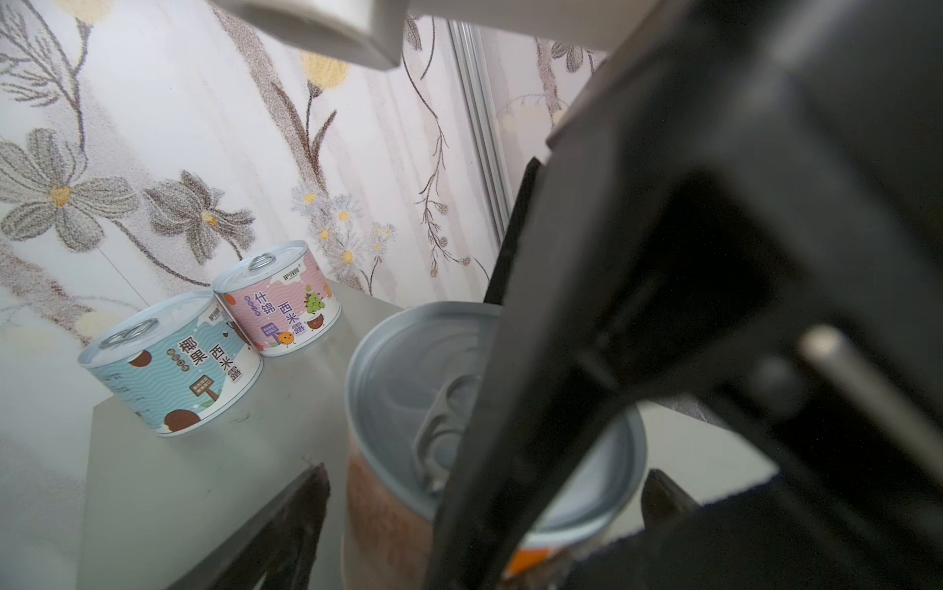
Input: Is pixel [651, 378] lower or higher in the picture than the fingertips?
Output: Higher
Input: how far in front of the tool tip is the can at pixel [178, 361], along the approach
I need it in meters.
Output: 0.11 m
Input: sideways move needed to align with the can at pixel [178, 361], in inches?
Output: Left by 7 in
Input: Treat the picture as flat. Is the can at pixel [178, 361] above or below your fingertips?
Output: Above
